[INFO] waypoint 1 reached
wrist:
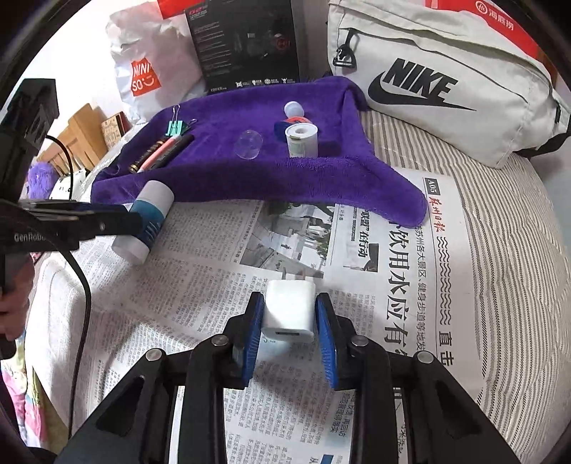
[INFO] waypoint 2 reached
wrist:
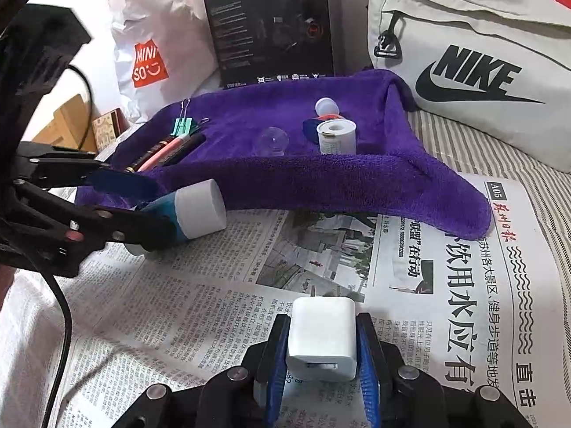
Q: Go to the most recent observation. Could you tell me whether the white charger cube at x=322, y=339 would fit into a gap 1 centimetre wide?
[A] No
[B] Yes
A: [A] No
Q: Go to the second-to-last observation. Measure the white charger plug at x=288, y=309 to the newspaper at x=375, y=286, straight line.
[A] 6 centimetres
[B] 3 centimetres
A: [A] 6 centimetres
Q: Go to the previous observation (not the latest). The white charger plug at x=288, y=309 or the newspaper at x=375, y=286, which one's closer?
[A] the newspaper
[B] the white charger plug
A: [B] the white charger plug
